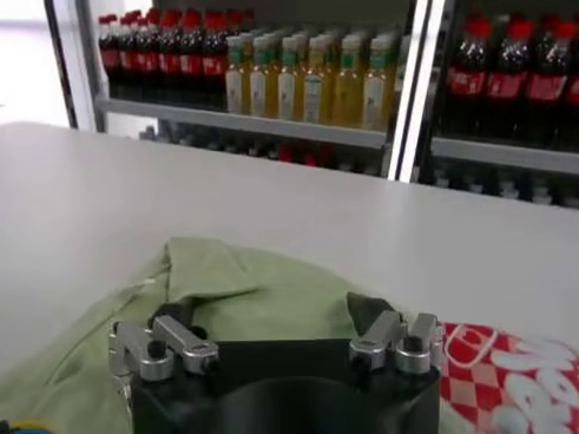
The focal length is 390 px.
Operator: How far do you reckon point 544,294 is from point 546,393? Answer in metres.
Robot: about 0.148 m
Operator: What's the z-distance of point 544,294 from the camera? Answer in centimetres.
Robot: about 31.5 cm
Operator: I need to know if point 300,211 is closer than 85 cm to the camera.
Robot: yes
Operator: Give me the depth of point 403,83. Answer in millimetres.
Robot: about 791 mm
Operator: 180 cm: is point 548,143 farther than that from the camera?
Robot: no
